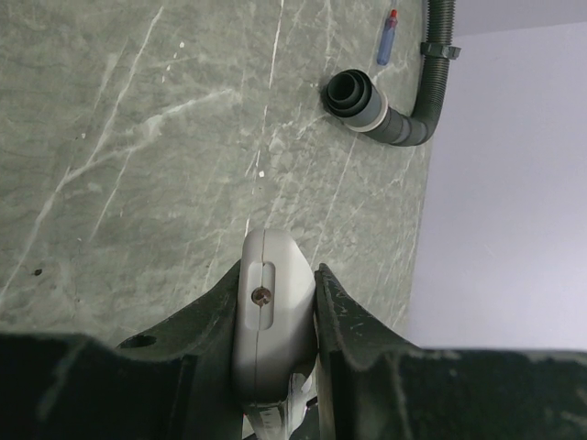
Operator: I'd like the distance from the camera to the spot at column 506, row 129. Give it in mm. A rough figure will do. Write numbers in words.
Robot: eight hundred twenty-one millimetres
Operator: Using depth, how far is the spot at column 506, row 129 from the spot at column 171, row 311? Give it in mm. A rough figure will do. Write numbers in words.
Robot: eight hundred millimetres
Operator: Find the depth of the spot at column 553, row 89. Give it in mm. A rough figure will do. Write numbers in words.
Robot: seven hundred eighty-five millimetres
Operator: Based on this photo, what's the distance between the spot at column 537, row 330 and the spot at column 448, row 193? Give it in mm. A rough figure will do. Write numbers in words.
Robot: three hundred twenty-four millimetres
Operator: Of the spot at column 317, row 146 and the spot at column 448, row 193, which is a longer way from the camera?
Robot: the spot at column 448, row 193
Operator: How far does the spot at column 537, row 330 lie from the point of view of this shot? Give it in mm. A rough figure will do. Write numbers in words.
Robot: seven hundred fifty-five millimetres
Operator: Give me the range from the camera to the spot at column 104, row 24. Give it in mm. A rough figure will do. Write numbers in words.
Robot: two hundred twenty-two millimetres
